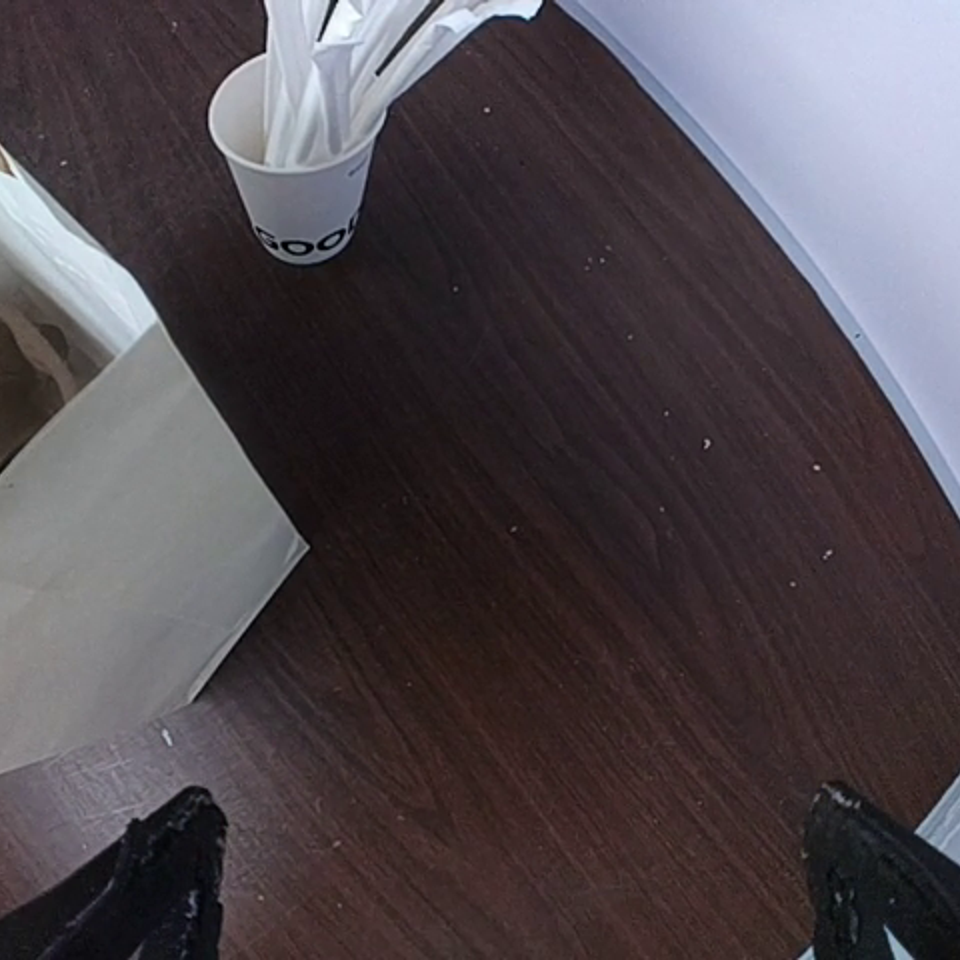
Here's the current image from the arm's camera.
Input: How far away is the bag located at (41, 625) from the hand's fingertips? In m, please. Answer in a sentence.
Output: The Euclidean distance from the gripper fingertips to the bag located at (41, 625) is 0.104 m.
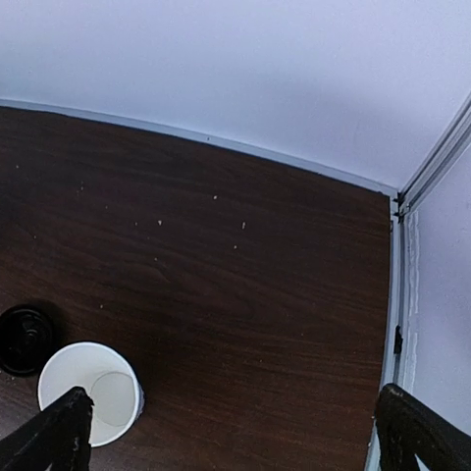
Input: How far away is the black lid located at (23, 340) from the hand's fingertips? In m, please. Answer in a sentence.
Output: The Euclidean distance from the gripper fingertips to the black lid located at (23, 340) is 0.355 m.
